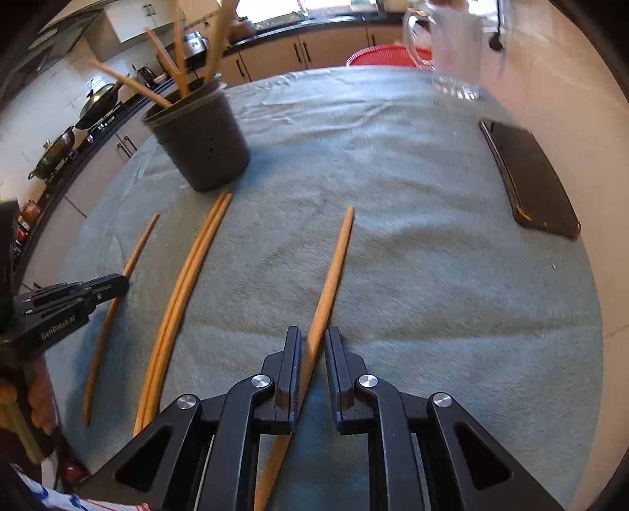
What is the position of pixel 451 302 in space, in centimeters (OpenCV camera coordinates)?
(8.0, 1.8, 12.0)

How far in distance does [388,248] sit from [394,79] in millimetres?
333

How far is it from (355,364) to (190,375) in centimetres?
10.8

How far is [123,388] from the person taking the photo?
0.440 ft

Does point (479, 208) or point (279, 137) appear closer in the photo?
point (479, 208)

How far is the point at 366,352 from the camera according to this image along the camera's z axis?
11.9cm

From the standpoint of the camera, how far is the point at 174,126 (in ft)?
0.478

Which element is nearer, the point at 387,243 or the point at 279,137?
the point at 387,243

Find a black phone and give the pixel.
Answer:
(531, 181)

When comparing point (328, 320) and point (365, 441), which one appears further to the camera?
point (328, 320)

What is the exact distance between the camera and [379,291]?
13.3 cm

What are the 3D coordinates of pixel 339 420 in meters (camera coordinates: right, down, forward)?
(0.009, 0.047, 0.065)

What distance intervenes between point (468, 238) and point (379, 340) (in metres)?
0.092

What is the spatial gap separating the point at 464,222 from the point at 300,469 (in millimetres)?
183

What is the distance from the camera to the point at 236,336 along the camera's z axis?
13.9 cm

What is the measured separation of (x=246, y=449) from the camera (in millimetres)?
50

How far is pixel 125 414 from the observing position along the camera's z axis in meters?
0.122

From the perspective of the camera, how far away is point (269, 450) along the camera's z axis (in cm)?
10.1
